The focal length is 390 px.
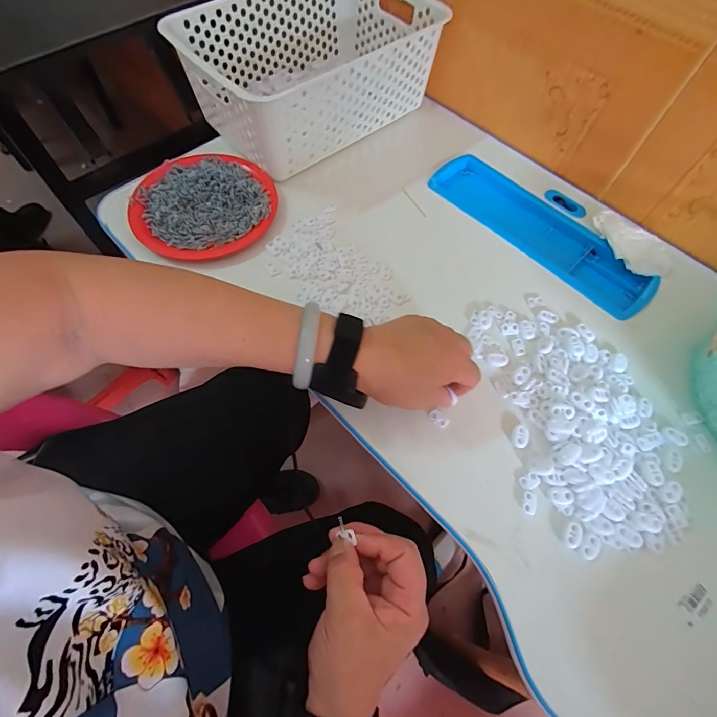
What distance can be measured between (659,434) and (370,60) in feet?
1.620

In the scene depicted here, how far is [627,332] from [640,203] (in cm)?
17.2

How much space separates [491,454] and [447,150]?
1.326 feet

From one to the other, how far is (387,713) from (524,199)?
0.984 meters

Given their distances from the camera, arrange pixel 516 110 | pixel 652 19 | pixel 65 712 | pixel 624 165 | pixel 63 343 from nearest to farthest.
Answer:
pixel 65 712 → pixel 63 343 → pixel 652 19 → pixel 624 165 → pixel 516 110

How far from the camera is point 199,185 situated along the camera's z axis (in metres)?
0.468

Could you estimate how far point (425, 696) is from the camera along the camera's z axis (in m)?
0.842

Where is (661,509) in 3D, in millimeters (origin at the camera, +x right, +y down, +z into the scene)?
(258, 129, 330)

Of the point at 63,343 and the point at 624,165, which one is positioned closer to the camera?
the point at 63,343

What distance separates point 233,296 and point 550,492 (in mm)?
310

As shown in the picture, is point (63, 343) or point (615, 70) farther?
point (615, 70)

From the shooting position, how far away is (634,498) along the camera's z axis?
333 mm

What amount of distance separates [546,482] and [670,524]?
10.2cm

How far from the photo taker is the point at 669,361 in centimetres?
39.7

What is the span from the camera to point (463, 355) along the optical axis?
0.317 meters

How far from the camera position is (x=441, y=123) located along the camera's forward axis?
0.545 m

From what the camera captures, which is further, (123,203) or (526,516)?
(123,203)

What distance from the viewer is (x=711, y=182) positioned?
15.88 inches

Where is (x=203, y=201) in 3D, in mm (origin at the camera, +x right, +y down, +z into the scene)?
(-186, -189, 467)

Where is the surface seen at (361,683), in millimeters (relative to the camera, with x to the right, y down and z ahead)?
(1, 195, 233)

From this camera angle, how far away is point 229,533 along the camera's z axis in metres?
0.530

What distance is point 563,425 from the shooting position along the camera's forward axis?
347 mm

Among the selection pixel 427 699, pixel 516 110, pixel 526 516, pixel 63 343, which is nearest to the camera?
pixel 63 343
